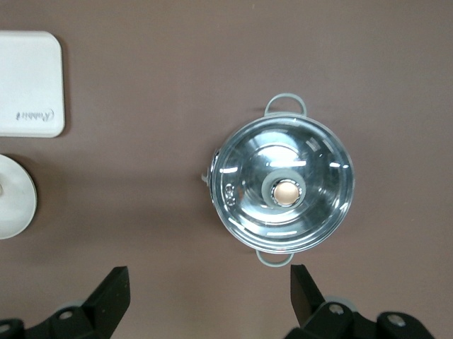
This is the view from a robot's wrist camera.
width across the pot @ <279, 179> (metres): 0.242
